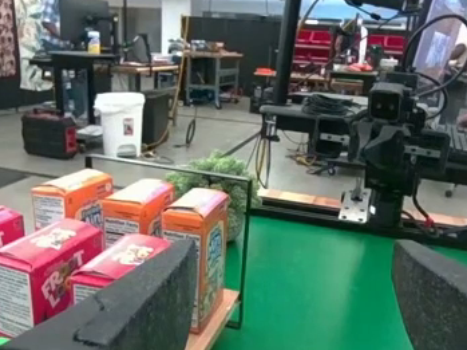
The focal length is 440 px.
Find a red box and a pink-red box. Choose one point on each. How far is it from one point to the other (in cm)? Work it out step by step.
Red box: pixel (31, 266), depth: about 28.3 cm
Pink-red box: pixel (135, 247), depth: about 30.3 cm
Gap across the image: about 6.4 cm
Depth gap = 30.3 - 28.3 = 2.0 cm
Total distance = sqrt(gap across the image^2 + depth gap^2) = sqrt(6.4^2 + 2.0^2) = 6.7 cm
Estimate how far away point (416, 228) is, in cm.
78.3
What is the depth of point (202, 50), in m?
5.788
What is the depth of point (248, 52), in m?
5.921
